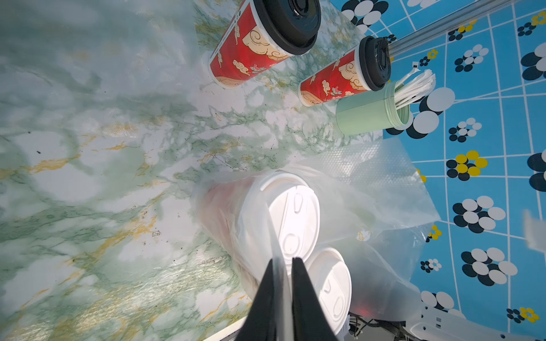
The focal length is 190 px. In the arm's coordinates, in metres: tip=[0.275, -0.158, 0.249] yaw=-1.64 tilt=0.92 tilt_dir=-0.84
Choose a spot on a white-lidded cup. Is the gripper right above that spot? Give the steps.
White-lidded cup: at (328, 272)
Going straight down, the gripper lands at: (169, 217)
Offset right in the image ≈ 0.102 m
Offset up in the image ≈ -0.040 m
Image right, in the arm's axes = (cos(yaw), sin(yaw)) = (cos(-1.64), sin(-1.64)) = (-0.069, -0.998)
Image up, in the arm's axes = (-sin(yaw), cos(yaw)) = (0.998, -0.069)
Move = offset right * image right + offset up * image up = 0.102 * (-0.069, -0.998) + (-0.040) * (0.998, -0.069) = (-0.047, -0.099) m
Target = tip + move = (0.275, -0.158) + (-0.047, -0.099) = (0.228, -0.257) m
Length of the move = sqrt((-0.047)^2 + (-0.099)^2) = 0.110 m
Lined up (within 0.02 m)? 0.110 >= 0.02, so no
